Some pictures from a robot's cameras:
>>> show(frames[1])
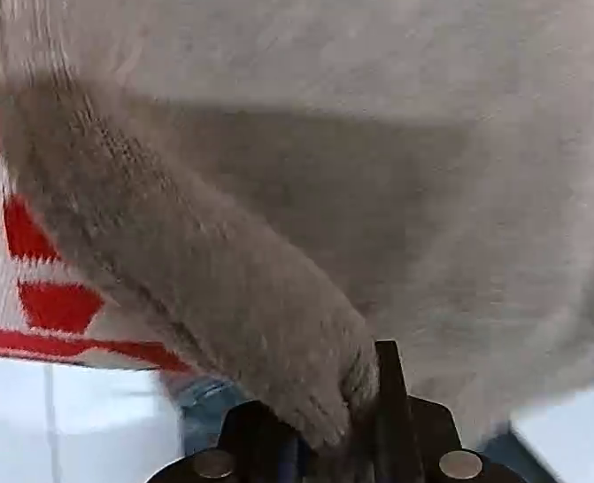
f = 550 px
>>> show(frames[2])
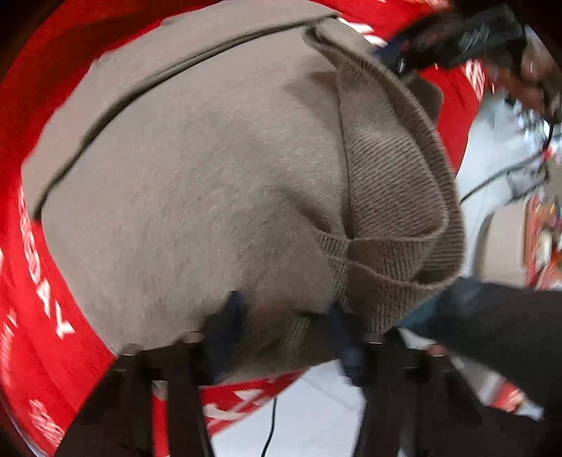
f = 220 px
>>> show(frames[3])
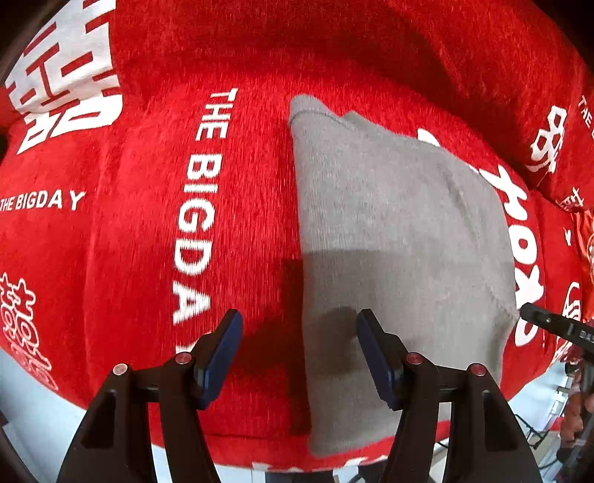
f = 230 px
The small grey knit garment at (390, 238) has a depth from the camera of 14.4 cm.
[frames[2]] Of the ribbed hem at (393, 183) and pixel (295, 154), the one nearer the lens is the ribbed hem at (393, 183).
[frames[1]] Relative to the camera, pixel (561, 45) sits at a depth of 9.8 cm.
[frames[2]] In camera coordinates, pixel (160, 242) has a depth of 12.5 cm.
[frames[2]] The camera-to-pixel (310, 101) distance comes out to 14.8 cm.
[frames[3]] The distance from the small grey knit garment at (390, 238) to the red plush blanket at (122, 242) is 23.2 cm.
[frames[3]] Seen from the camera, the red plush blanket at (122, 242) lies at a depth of 17.4 cm.
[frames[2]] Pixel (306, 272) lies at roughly 12.8 cm from the camera.
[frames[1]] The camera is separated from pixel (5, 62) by 7.4 cm.
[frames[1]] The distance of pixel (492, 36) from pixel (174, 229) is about 6.9 cm.
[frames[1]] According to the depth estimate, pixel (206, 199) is 9.0 cm from the camera.
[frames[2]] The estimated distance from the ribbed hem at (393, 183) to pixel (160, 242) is 14.5 cm.
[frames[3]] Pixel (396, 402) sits 6.2 cm from the camera.
